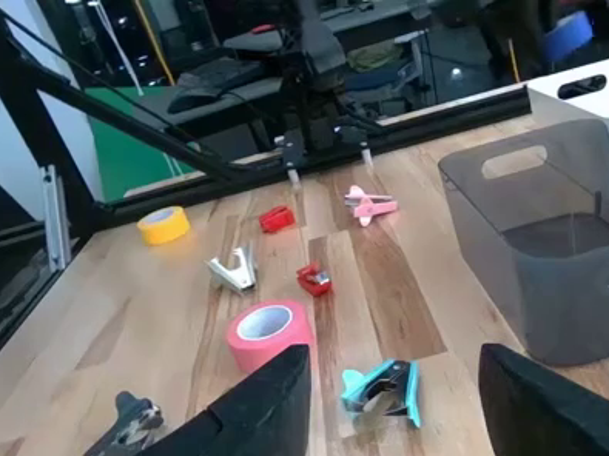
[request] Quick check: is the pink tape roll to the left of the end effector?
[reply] yes
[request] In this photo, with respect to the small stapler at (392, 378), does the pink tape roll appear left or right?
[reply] left
